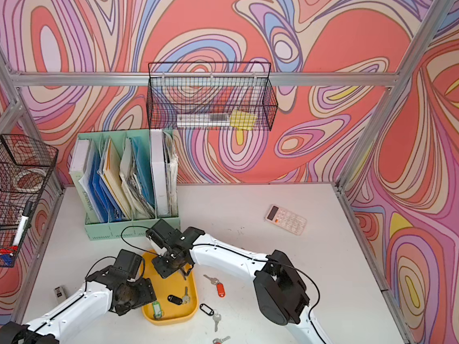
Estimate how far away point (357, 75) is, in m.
0.923
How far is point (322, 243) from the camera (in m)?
1.050
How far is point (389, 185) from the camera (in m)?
0.986
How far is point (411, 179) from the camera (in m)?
0.880
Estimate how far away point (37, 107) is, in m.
0.995
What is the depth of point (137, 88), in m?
0.961
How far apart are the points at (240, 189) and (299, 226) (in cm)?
29.1
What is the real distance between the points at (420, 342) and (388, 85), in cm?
77.6
